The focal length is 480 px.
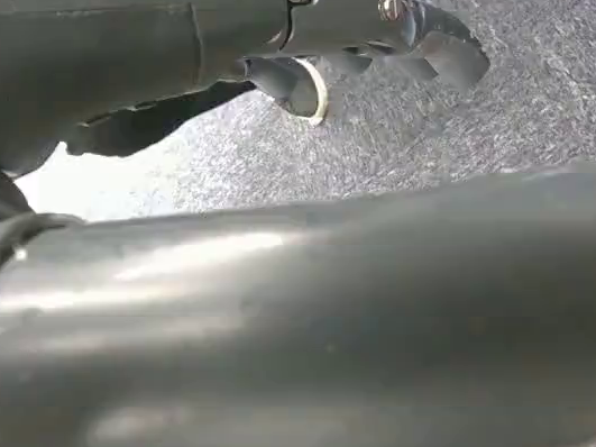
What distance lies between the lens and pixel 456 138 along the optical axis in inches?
23.75

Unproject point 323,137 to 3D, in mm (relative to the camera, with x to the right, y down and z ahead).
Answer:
(43, -139, 774)

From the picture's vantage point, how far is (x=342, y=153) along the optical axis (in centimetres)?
73.6

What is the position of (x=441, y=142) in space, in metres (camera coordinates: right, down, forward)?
(0.189, -0.107, 0.617)

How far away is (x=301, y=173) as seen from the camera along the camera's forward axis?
2.580 ft

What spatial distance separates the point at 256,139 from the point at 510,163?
1.582ft

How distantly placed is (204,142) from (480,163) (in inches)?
24.13

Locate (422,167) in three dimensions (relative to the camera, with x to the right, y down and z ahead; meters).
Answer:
(0.166, -0.074, 0.627)

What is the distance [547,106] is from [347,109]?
31.1 cm

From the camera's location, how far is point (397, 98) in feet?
2.255

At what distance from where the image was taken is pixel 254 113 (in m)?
0.920

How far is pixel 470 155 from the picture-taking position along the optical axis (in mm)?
583

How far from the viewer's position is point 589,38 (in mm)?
509

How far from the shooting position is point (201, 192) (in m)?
0.969

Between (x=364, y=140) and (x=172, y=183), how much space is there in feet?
1.656

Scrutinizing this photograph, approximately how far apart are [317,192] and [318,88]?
0.163m

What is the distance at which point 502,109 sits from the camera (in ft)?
1.859
